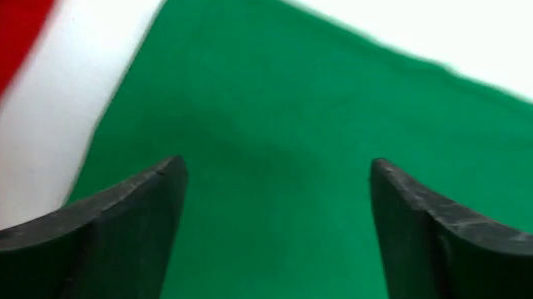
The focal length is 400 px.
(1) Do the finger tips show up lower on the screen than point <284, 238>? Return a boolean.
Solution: false
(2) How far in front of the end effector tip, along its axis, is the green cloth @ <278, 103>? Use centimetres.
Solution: about 6.6cm
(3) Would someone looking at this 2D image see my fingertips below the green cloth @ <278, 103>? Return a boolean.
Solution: true
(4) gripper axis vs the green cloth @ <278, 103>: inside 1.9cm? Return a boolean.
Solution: false
